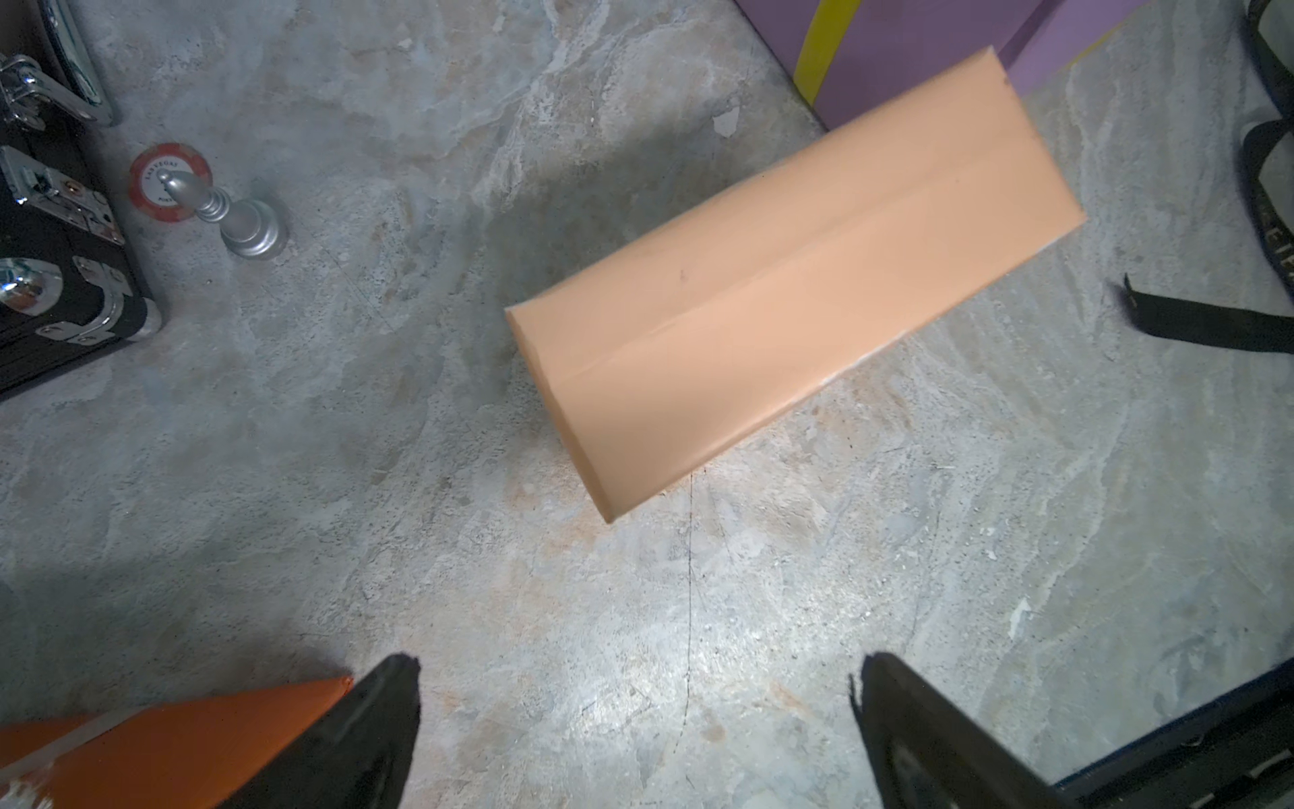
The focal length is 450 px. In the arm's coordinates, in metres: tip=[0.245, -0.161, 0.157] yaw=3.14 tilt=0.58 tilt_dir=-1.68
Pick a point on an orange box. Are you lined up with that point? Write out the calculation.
Orange box: pixel (707, 327)
Going straight down, the gripper lands at: (618, 547)
Offset right in the picture ≈ 0.021 m
Offset up in the picture ≈ 0.075 m
Picture right, in the arm's axes = (cos(yaw), sin(yaw)) = (cos(3.14), sin(3.14)) = (-1.000, 0.002)
Picture up, in the arm's axes = (-sin(yaw), cos(yaw)) = (-0.002, -1.000)
Move = offset right × picture right + offset up × picture up = 0.021 × (-1.000, 0.002) + 0.075 × (-0.002, -1.000) = (-0.021, -0.075) m
Target = tip + move = (0.245, -0.161) + (-0.021, -0.075) = (0.224, -0.236) m
Distance to move = √((-0.021)² + (-0.075)²) = 0.078 m
Lined up (within 0.02 m)? 0.078 ≥ 0.02, so no
